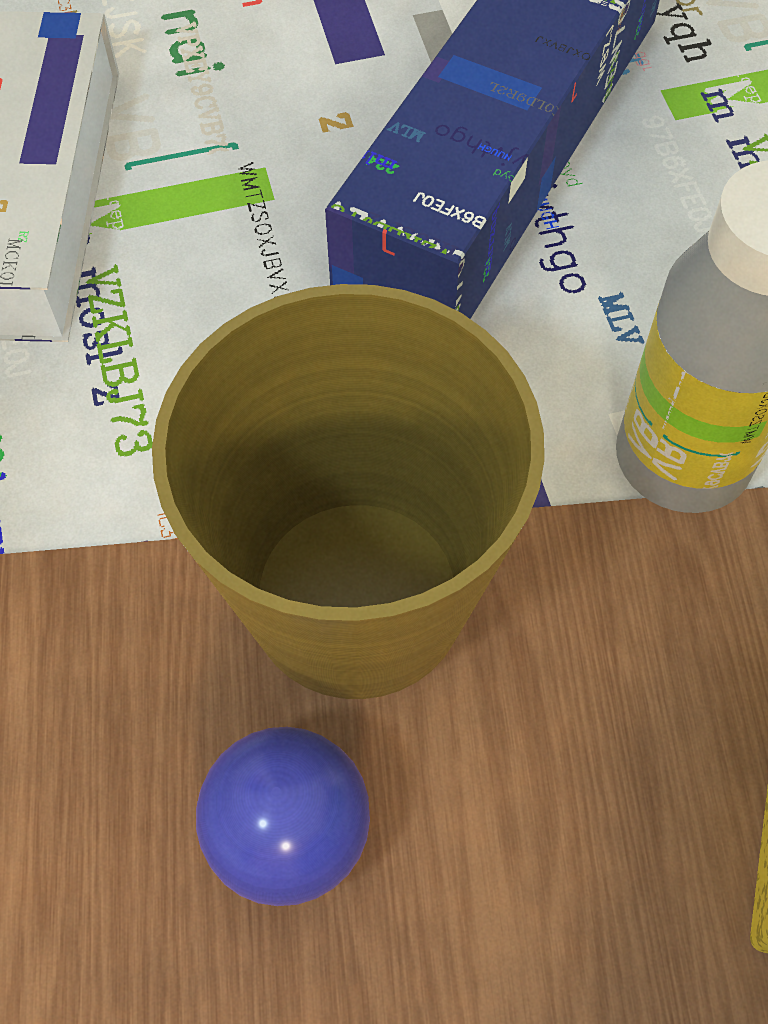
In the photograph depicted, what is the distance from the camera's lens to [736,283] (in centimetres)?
28.4

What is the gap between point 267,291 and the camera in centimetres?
40.5

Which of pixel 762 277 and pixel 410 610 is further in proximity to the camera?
pixel 762 277

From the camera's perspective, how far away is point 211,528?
0.997ft

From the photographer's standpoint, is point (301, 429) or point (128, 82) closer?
point (301, 429)

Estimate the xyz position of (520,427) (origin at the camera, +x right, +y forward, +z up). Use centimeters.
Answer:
(3.2, 28.2, 2.0)

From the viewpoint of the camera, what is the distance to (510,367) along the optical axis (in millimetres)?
283

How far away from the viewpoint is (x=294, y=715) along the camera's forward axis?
1.098 feet

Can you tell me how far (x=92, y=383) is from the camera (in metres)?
0.388

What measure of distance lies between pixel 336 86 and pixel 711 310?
213mm

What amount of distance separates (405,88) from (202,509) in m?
0.223

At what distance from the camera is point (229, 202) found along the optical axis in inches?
16.66

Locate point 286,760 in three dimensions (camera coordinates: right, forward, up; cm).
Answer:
(-2.3, 28.6, -5.9)

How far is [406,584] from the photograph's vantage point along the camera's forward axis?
0.349 metres

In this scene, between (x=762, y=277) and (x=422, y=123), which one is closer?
(x=762, y=277)

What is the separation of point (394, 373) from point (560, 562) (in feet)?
0.270

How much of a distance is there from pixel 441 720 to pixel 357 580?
47 millimetres
